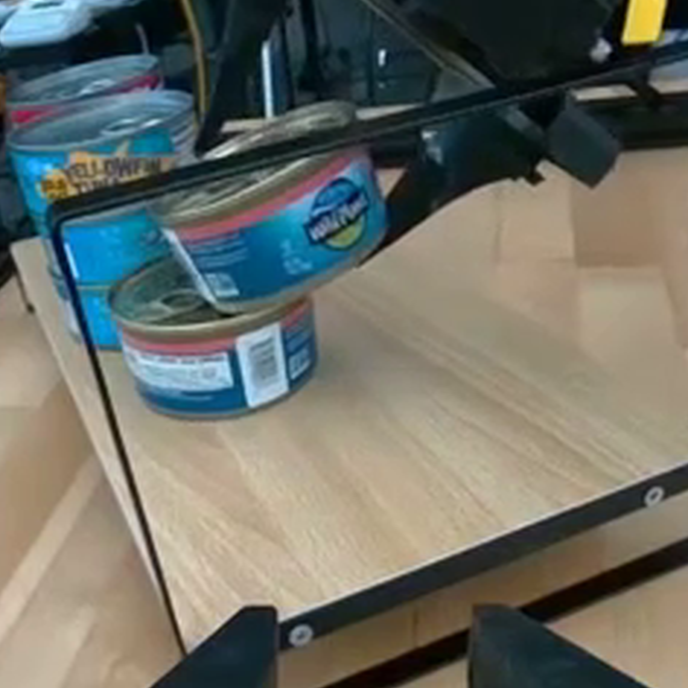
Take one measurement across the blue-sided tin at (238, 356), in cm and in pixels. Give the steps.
Physical size: about 8.2 cm
Opposite edges: (116, 321), (310, 377)
Size in pixels = sqrt((310 - 116)^2 + (377 - 321)^2) = 202 px
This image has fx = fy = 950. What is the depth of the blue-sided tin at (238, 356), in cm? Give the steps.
Depth = focal length * physical size / size in pixels = 950 * 8.2 / 202 = 38.6 cm
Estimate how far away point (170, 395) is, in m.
0.380
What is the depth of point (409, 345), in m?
0.413
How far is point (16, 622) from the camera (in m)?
0.370
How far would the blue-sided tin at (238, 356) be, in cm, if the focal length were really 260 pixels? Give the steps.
Depth = focal length * physical size / size in pixels = 260 * 8.2 / 202 = 10.6 cm
